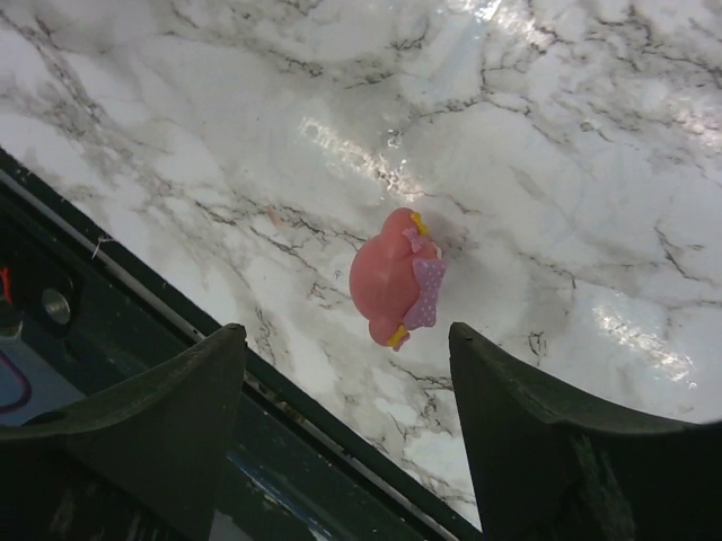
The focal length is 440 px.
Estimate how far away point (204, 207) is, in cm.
26.9
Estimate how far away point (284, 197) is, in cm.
24.5
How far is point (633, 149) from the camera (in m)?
0.177
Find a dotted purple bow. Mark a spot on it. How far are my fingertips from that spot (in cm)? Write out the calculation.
Where the fingertips would meet: pixel (345, 331), depth ≈ 14.9 cm
Dotted purple bow: pixel (425, 294), depth ≈ 17.7 cm
Forward = object depth − fingertip depth = 17.7 − 14.9 = 2.8 cm
Right of the fingertips ≈ 3.1 cm
Down from the fingertips ≈ -1.1 cm
Distance = √(forward² + right² + down²) = √(2.8² + 3.1² + (-1.1)²) = 4.3 cm
